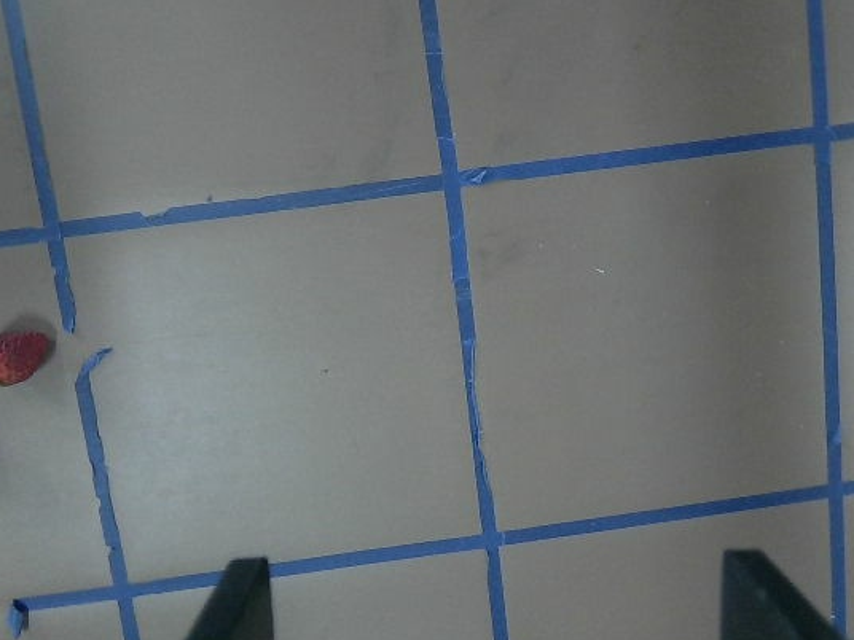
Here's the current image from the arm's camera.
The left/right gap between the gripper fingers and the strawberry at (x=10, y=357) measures 264 millimetres to the left.
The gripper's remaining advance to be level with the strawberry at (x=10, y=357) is 270 millimetres.
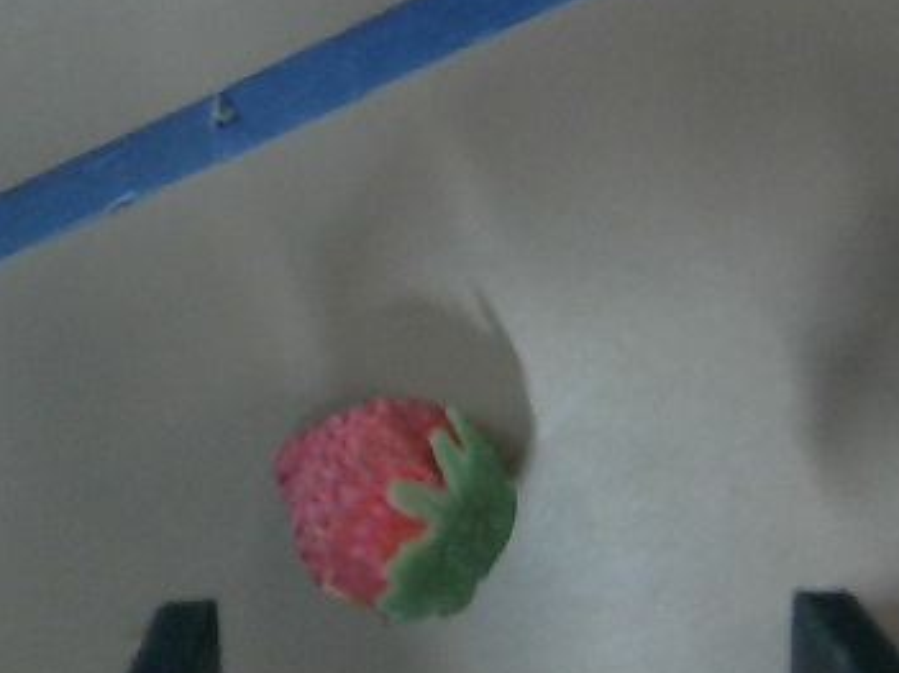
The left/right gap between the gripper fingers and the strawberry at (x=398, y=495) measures 14 millimetres to the left.
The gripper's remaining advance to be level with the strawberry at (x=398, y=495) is 16 millimetres.
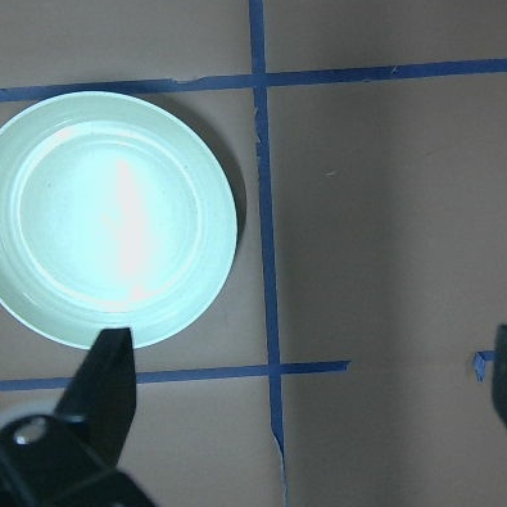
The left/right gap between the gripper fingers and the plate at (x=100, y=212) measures 147 millimetres to the left.
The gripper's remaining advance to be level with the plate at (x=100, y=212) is 294 millimetres.
